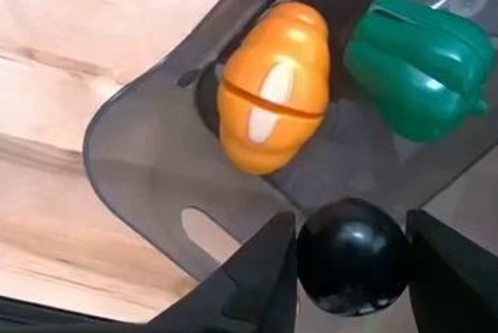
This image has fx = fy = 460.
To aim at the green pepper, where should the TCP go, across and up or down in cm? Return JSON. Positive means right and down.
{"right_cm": 2.6, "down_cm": -3.2}
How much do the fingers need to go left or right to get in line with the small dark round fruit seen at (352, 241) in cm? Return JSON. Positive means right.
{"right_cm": -0.3}
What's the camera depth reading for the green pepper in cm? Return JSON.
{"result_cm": 16.0}
